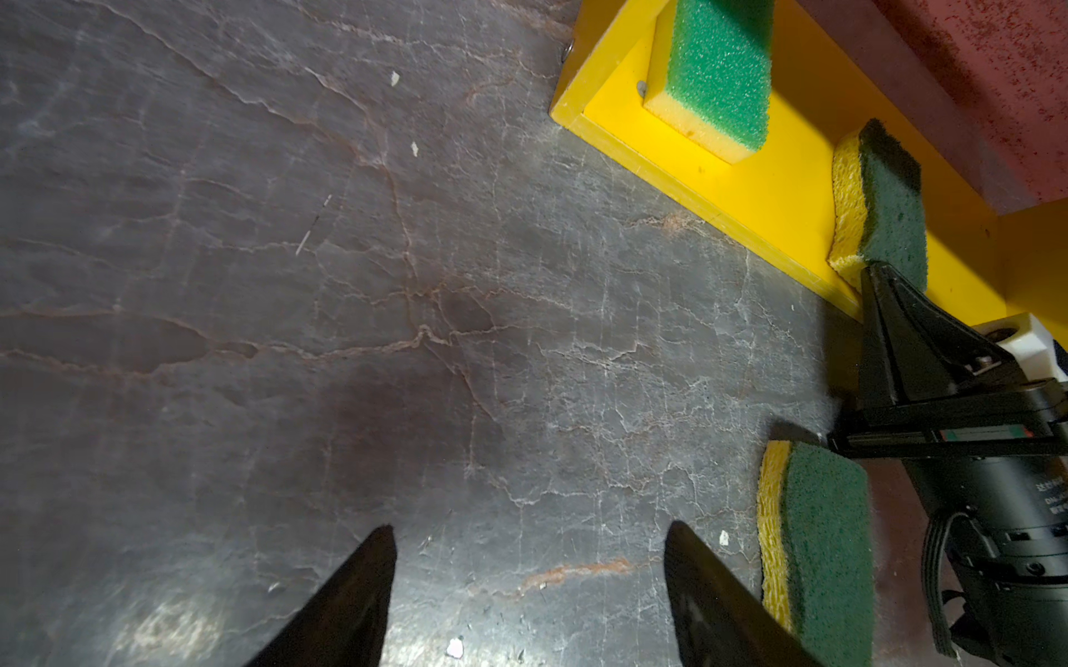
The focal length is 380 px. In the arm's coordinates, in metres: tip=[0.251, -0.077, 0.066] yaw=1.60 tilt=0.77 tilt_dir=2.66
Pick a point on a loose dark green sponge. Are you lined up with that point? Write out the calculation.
Loose dark green sponge: pixel (826, 548)
Where the gripper would land if lowered straight down: (467, 494)
Offset right in the picture ≈ 0.185 m
Offset up in the picture ≈ -0.037 m
Picture right, in the arm's axes = (cos(yaw), sin(yaw)) = (cos(1.60), sin(1.60)) = (-0.029, 1.000)
Picture up, in the arm's axes = (-sin(yaw), cos(yaw)) = (-1.000, -0.029)
Move = offset right · picture right + offset up · picture up = 0.185 · (-0.029, 1.000) + (-0.037) · (-1.000, -0.029) = (0.032, 0.186) m
New position = tip + move = (0.251, -0.077) + (0.032, 0.186) = (0.283, 0.109) m
Length of the move = √(0.032² + 0.186²) = 0.189 m
Lined up (within 0.02 m)? 0.189 ≥ 0.02, so no
